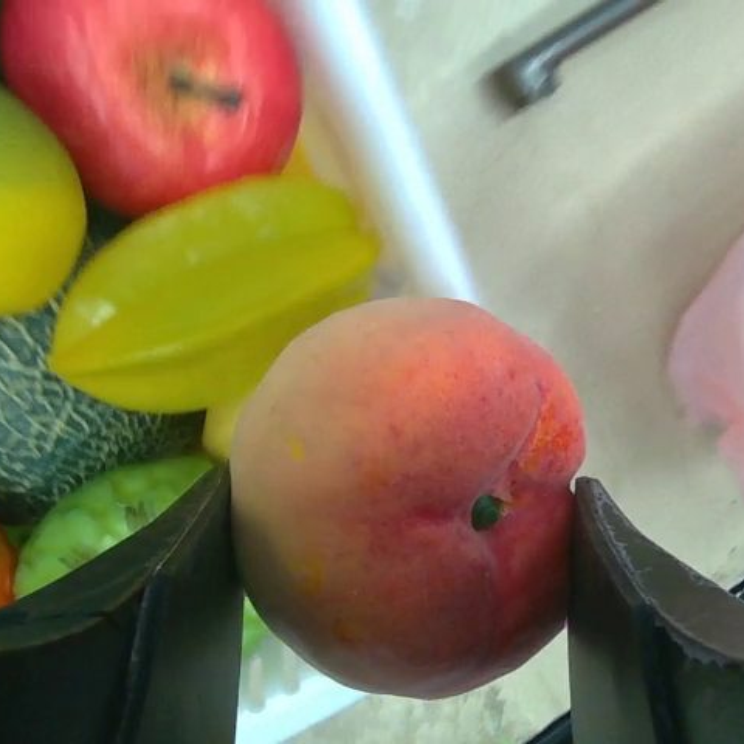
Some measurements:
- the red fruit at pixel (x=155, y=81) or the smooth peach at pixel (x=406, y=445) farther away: red fruit
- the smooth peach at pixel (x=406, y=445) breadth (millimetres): 62
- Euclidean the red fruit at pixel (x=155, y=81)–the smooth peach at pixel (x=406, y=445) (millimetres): 123
